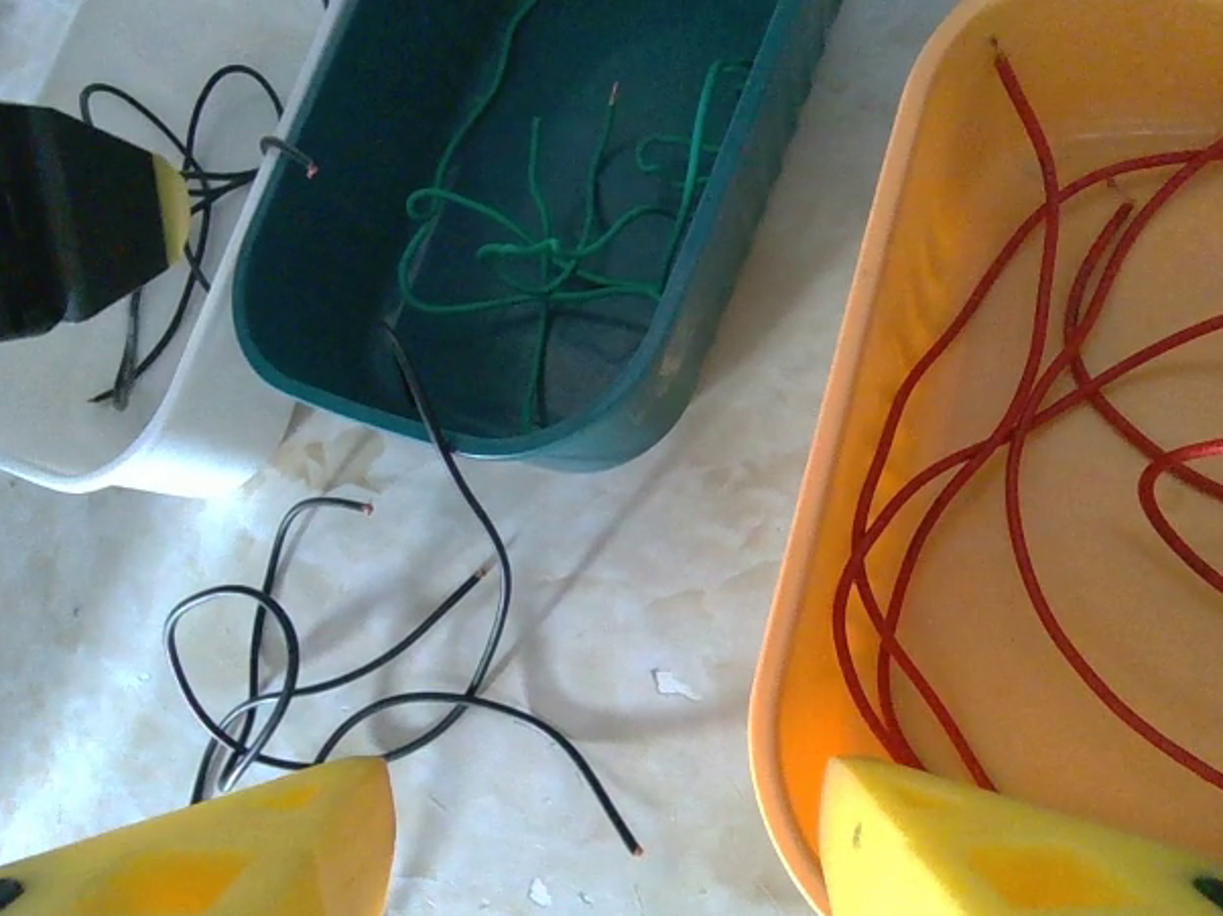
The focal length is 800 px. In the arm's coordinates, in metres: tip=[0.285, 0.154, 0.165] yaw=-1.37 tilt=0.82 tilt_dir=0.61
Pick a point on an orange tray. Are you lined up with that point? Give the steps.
Orange tray: pixel (846, 527)
Going straight down, the gripper lands at: (764, 764)
Offset right in the image ≈ 0.019 m
Offset up in the image ≈ 0.056 m
Image right, in the arm's axes = (cos(yaw), sin(yaw)) = (cos(-1.37), sin(-1.37)) = (0.199, -0.980)
Image up, in the arm's axes = (-sin(yaw), cos(yaw)) = (0.980, 0.199)
Move = offset right × image right + offset up × image up = 0.019 × (0.199, -0.980) + 0.056 × (0.980, 0.199) = (0.059, -0.007) m
New position = tip + move = (0.285, 0.154) + (0.059, -0.007) = (0.344, 0.147) m
Distance to move = √(0.059² + (-0.007)²) = 0.059 m
Lined up (within 0.02 m)? 0.059 ≥ 0.02, so no
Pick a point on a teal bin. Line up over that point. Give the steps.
Teal bin: pixel (277, 265)
Going straight down, the gripper lands at: (764, 764)
Offset right in the image ≈ -0.161 m
Offset up in the image ≈ 0.163 m
Image right, in the arm's axes = (cos(yaw), sin(yaw)) = (cos(-1.37), sin(-1.37)) = (0.199, -0.980)
Image up, in the arm's axes = (-sin(yaw), cos(yaw)) = (0.980, 0.199)
Move = offset right × image right + offset up × image up = -0.161 × (0.199, -0.980) + 0.163 × (0.980, 0.199) = (0.128, 0.190) m
New position = tip + move = (0.285, 0.154) + (0.128, 0.190) = (0.413, 0.344) m
Distance to move = √(0.128² + 0.190²) = 0.229 m
Already lined up (within 0.02 m)? 0.229 ≥ 0.02, so no
